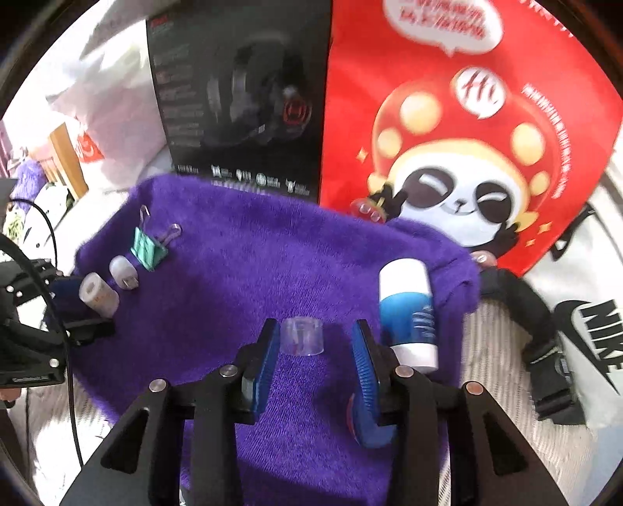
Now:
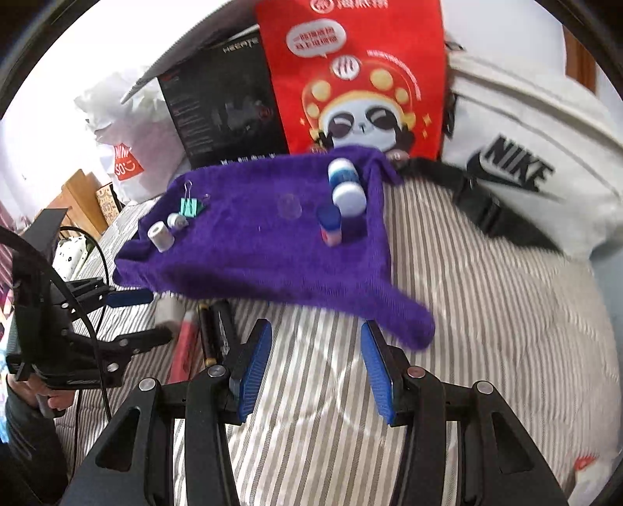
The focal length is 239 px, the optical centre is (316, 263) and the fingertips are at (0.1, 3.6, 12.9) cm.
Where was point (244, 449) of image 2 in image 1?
out of view
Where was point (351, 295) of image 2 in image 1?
out of view
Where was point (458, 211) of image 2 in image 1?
[523, 372]
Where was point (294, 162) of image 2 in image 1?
[325, 224]
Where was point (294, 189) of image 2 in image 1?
[315, 272]
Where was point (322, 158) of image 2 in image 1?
[377, 236]
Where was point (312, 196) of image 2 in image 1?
[344, 303]
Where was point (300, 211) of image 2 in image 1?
[319, 349]
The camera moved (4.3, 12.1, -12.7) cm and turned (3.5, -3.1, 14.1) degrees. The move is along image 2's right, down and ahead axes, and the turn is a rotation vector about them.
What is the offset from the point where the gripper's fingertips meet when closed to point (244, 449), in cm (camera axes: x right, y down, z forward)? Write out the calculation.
Match in image 1: out of view, so can't triangulate
Estimated depth: about 13.1 cm
Right of the camera: about -5.3 cm
Down from the camera: about 13.8 cm
From the fingertips = (right, down, depth) - fingertips = (-5.3, 13.8, 13.1) - (0.1, 3.6, 12.9) = (-5.4, 10.2, 0.2) cm
Between the fingers? no
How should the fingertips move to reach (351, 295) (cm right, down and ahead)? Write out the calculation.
Match in image 1: out of view, so can't triangulate
Estimated depth: about 17.1 cm
Right of the camera = (x - centre x) * depth / focal length = (351 - 316) * 17.1 / 239 = 2.5 cm
Down from the camera = (y - centre y) * depth / focal length = (295 - 263) * 17.1 / 239 = 2.3 cm
From the fingertips = (right, down, depth) - fingertips = (2.5, 2.3, 17.1) - (0.1, 3.6, 12.9) = (2.4, -1.3, 4.2) cm
Between the fingers? no
